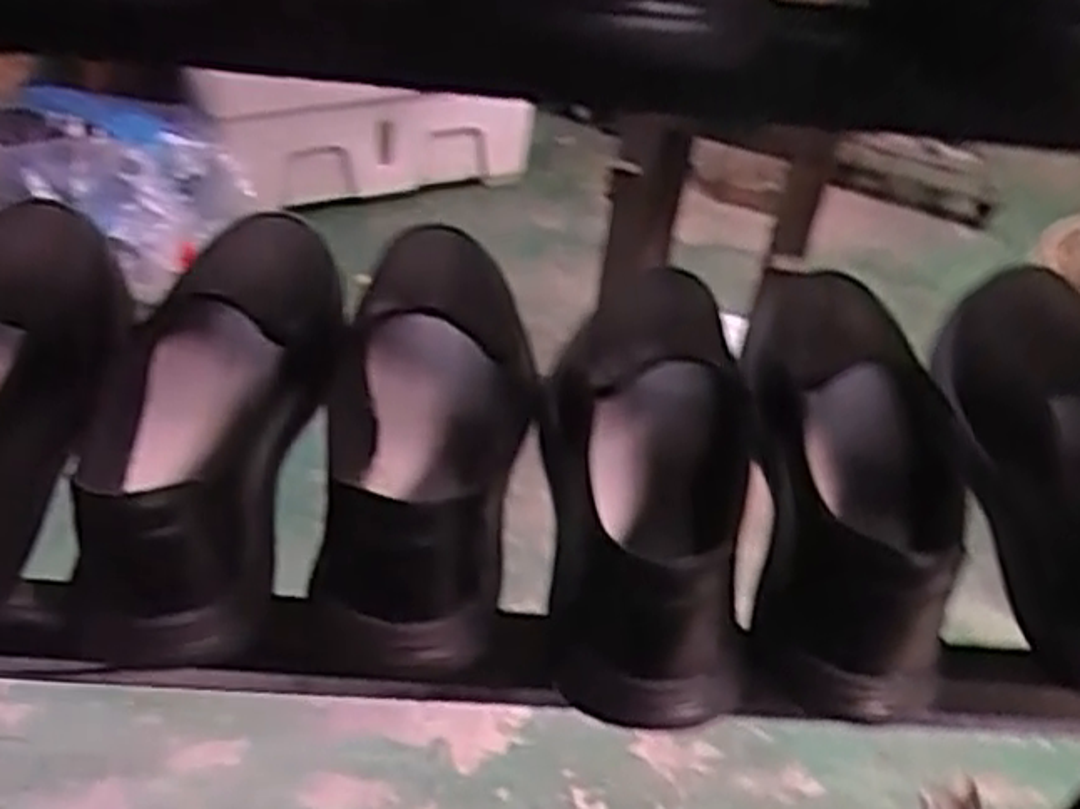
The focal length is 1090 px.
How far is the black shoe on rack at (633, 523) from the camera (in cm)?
52.9
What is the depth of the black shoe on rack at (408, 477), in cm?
55.0
